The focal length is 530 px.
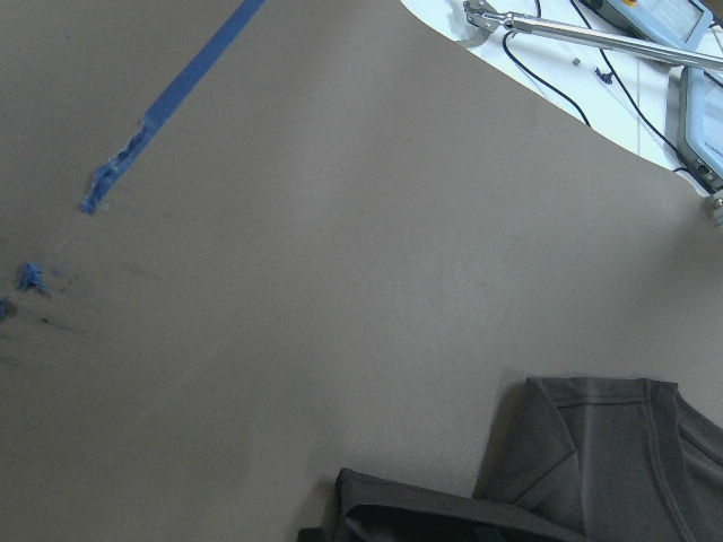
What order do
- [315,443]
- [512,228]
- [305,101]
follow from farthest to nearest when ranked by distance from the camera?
1. [512,228]
2. [305,101]
3. [315,443]

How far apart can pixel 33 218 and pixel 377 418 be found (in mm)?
165

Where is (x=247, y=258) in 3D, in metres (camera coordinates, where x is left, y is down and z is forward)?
(0.052, -0.007, 0.241)

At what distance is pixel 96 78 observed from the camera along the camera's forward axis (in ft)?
0.823

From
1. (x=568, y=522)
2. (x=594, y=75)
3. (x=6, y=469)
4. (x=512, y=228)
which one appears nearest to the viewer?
(x=6, y=469)

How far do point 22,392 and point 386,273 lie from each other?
0.532 ft

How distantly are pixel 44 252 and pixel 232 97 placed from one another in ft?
0.409

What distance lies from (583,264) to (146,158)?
0.259 m

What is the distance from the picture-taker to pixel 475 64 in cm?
38.2

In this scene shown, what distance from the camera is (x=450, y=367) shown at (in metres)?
0.258

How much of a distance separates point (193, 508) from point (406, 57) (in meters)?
0.297

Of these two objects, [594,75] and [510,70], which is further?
[594,75]

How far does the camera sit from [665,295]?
35.0 cm

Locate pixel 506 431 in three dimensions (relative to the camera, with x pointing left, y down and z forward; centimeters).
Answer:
(-7.0, 7.6, 25.5)

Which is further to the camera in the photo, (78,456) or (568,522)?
(568,522)

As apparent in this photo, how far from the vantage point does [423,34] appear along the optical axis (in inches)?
14.68

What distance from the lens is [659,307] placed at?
34.2 cm

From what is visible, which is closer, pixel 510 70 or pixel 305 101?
pixel 305 101

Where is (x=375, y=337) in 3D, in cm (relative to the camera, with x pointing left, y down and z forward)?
(-0.6, 3.0, 24.9)

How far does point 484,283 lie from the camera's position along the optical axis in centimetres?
29.1

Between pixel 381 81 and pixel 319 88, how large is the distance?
0.046 m

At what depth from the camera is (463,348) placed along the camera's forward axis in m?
0.266

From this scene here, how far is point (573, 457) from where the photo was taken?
262 millimetres
